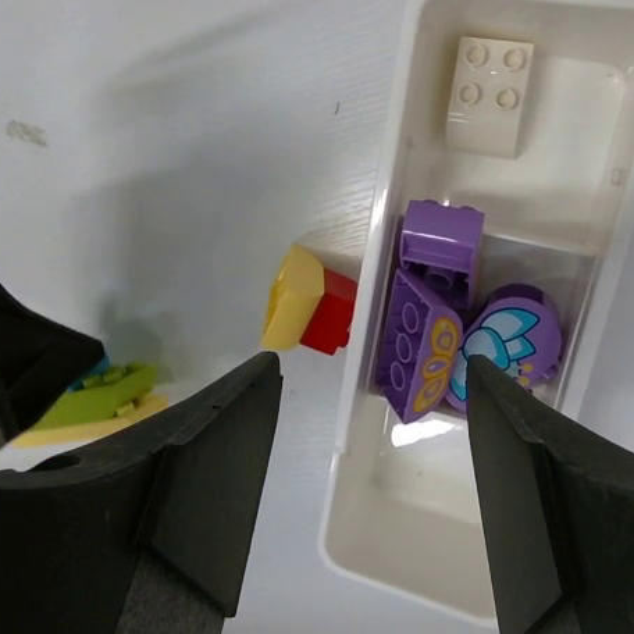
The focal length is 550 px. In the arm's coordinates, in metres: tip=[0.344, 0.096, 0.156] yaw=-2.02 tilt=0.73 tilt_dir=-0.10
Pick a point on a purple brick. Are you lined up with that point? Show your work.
Purple brick: pixel (421, 331)
Where the gripper would land, going straight down: (431, 310)
Gap right in the picture ≈ -0.006 m
Gap up in the picture ≈ -0.012 m
Picture right, in the arm's axes = (cos(yaw), sin(yaw)) = (cos(-2.02), sin(-2.02)) = (-0.434, -0.901)
Picture up, in the arm's axes = (-sin(yaw), cos(yaw)) = (0.901, -0.434)
Move = gap right × picture right + gap up × picture up = -0.006 × (-0.434, -0.901) + (-0.012) × (0.901, -0.434) = (-0.008, 0.011) m
Goal = tip + move = (0.344, 0.096) + (-0.008, 0.011) = (0.336, 0.107) m
Length of the move = √((-0.008)² + 0.011²) = 0.014 m
Lined up (within 0.02 m)? 0.014 < 0.02, so yes
